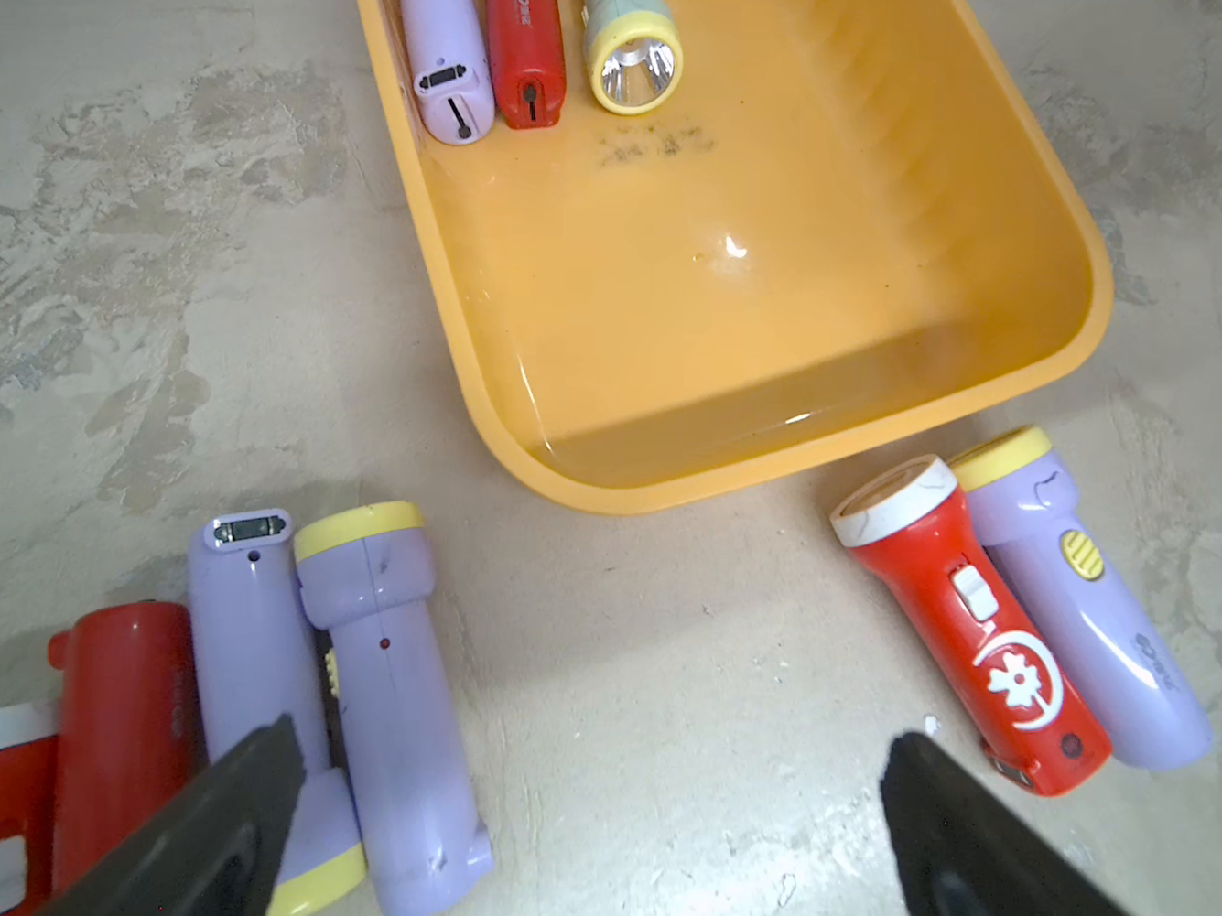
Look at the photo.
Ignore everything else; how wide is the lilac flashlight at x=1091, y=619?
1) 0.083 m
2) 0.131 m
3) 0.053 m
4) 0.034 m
4
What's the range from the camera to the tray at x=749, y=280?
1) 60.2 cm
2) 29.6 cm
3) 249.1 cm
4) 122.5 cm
2
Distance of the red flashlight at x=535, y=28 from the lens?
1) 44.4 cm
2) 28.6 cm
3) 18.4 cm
2
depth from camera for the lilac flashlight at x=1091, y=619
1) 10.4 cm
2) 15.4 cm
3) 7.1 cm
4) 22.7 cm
4
